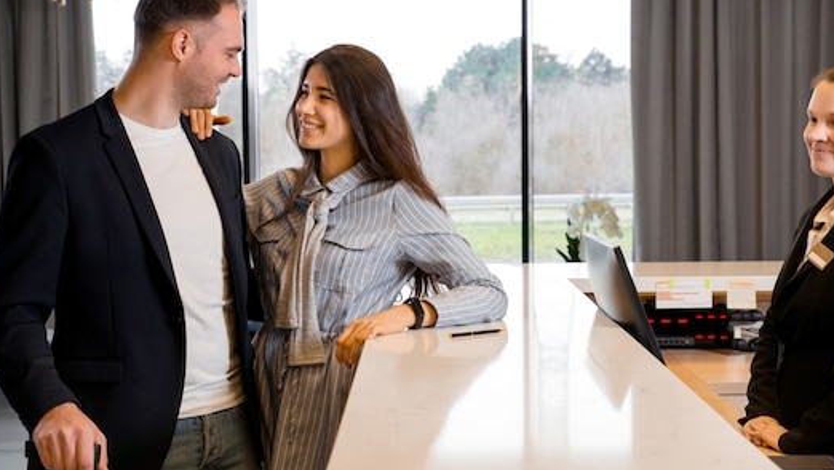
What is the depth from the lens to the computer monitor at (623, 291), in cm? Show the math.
Edge pixels: (584, 234), (663, 363)
True size across the line of sight ≈ 30.6 cm
Size in the image = √((663 - 584)² + (363 - 234)²) = 151 px
Focal length ≈ 1160 px
Depth = focal length · true size / size in the image = 1160 · 30.6 / 151 = 235.1 cm
